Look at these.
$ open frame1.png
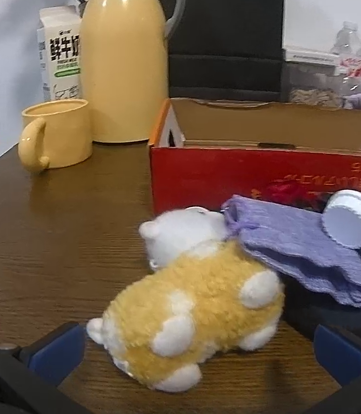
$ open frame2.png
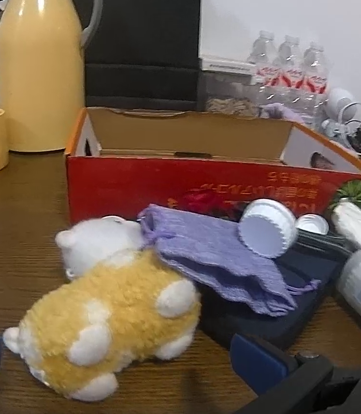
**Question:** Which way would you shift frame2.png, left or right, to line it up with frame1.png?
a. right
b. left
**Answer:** a.

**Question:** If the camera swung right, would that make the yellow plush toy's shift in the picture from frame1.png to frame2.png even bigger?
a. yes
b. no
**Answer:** a.

